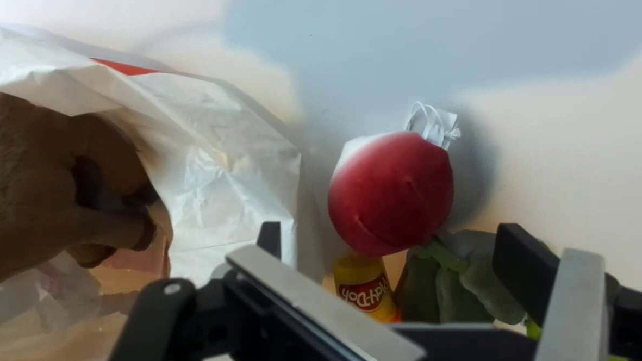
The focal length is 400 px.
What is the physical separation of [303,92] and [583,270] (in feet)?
0.694

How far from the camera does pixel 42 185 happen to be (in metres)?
0.234

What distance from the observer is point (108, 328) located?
330mm

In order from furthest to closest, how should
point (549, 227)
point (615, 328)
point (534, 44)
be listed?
1. point (549, 227)
2. point (534, 44)
3. point (615, 328)

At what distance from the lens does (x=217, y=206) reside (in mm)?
246

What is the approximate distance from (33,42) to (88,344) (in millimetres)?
233

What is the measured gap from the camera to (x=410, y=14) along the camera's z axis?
10.17 inches

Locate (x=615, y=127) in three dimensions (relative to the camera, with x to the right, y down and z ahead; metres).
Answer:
(0.194, -0.035, 0.267)

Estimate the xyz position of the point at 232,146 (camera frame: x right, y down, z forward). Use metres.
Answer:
(-0.052, -0.020, 0.232)

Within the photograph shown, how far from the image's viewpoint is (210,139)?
227mm

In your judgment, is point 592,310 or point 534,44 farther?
point 534,44

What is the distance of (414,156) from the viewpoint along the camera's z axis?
0.237 metres

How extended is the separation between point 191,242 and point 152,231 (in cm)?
9.3

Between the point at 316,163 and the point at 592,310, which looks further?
the point at 316,163

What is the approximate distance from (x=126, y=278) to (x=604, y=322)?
35.5 cm

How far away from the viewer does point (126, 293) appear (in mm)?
351

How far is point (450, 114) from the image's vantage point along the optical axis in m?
0.265
